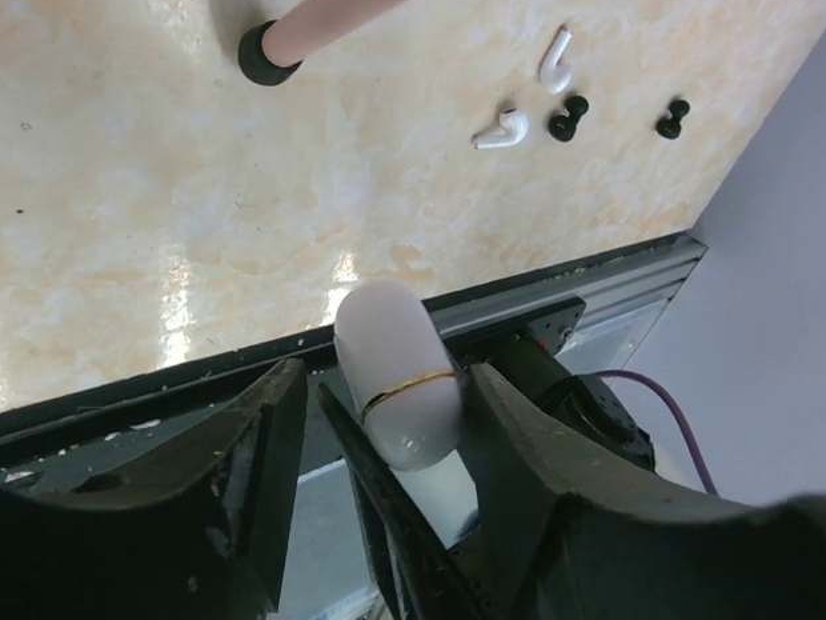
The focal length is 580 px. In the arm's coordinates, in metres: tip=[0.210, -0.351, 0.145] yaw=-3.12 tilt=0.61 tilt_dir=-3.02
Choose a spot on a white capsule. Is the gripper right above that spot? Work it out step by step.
White capsule: pixel (399, 367)
Where the gripper would land: (190, 149)
Offset right in the picture ≈ -0.002 m
Offset up in the picture ≈ 0.016 m (measured in the arm's xy plane; from this camera angle, the point appears below the landing spot)
Picture right, in the arm's axes = (cos(yaw), sin(yaw)) = (cos(-3.12), sin(-3.12)) = (-1.000, -0.022)
Picture up, in the arm's axes = (-sin(yaw), cos(yaw)) = (0.022, -1.000)
Move = offset right · picture right + offset up · picture up = -0.002 · (-1.000, -0.022) + 0.016 · (0.022, -1.000) = (0.002, -0.016) m
Goal = tip + move = (0.210, -0.351) + (0.002, -0.016) = (0.212, -0.367) m
Distance to move = √(0.002² + (-0.016)²) = 0.016 m
Lined up (within 0.02 m)? 0.016 < 0.02, so yes
